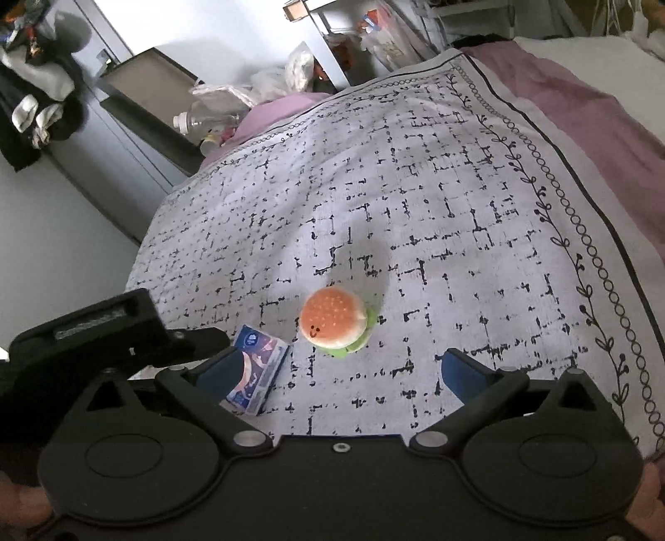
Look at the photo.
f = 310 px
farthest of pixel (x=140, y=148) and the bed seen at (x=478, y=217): pixel (x=140, y=148)
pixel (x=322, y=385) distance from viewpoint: 23.4 cm
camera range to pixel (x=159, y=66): 76.7 cm
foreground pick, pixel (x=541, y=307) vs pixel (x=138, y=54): pixel (x=541, y=307)
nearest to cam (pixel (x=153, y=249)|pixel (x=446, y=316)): pixel (x=446, y=316)
